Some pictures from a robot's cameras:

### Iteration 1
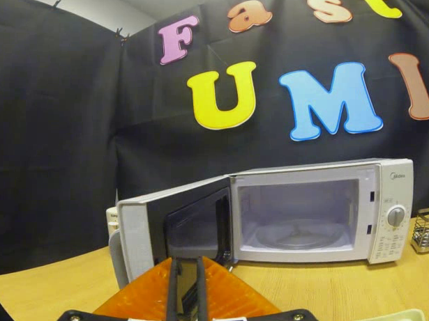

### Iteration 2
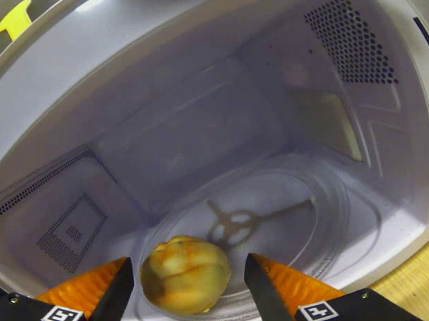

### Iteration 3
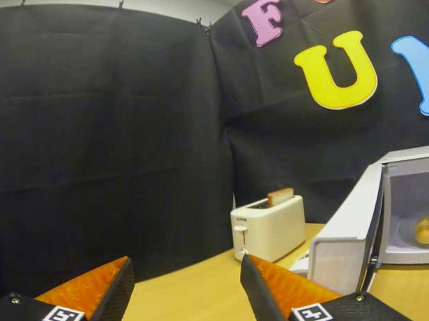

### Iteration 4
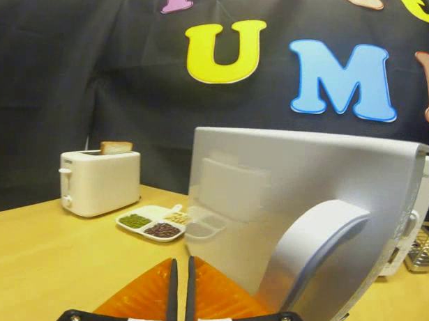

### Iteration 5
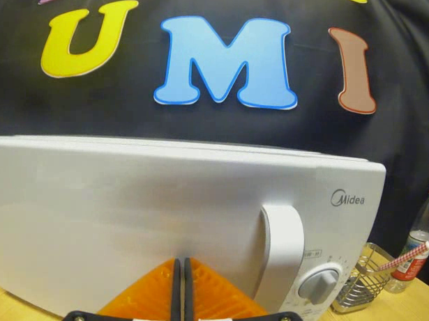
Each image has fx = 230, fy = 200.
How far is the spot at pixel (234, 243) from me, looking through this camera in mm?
132 millimeters
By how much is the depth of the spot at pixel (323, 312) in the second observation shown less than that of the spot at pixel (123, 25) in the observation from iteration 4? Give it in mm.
770 millimeters
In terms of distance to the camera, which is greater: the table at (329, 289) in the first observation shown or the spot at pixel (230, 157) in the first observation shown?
the spot at pixel (230, 157) in the first observation shown
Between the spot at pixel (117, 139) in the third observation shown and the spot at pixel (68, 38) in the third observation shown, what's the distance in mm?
597 millimeters
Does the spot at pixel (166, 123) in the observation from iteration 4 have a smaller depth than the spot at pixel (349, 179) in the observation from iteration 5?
no
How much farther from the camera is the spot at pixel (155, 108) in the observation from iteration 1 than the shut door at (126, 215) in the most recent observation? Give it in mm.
873 millimeters
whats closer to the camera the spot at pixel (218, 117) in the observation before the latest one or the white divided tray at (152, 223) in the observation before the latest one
the white divided tray at (152, 223) in the observation before the latest one
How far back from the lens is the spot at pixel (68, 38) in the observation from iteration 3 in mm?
699 millimeters
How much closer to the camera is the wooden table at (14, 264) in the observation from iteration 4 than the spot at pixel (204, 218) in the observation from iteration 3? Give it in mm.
672 millimeters
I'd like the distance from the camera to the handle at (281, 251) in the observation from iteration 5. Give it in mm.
104 millimeters
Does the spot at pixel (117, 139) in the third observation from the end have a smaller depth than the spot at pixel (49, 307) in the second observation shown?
no
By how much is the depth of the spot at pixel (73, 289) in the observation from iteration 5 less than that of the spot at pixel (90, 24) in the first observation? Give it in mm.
792 millimeters
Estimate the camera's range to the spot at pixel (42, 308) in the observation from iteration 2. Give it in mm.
51 millimeters
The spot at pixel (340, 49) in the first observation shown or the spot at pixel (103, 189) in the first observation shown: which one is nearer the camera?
the spot at pixel (340, 49) in the first observation shown
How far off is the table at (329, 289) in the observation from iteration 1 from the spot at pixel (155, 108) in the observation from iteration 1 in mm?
999 millimeters
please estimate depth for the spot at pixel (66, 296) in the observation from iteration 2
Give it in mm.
72 millimeters
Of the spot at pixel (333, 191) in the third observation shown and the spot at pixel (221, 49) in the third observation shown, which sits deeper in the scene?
the spot at pixel (221, 49) in the third observation shown
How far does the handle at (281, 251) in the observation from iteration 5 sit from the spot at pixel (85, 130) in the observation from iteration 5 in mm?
521 millimeters
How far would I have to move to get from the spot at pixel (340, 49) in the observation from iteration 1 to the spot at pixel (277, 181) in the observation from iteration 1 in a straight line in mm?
684 millimeters
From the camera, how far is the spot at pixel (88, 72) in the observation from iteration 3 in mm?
737 millimeters
